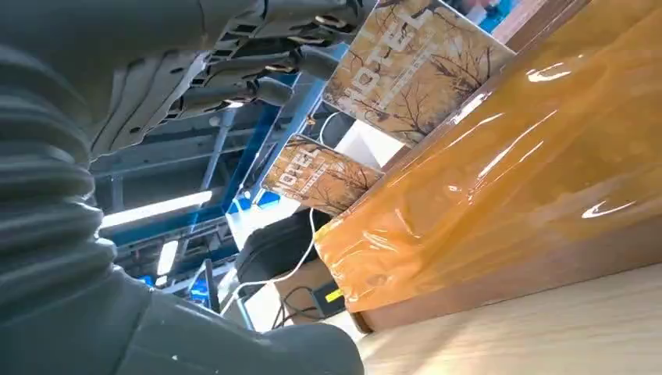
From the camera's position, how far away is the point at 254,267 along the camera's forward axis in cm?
70.8

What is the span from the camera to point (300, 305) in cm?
63.7

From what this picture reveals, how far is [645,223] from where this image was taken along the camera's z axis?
0.275 ft

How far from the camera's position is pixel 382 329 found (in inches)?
7.16

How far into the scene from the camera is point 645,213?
83mm
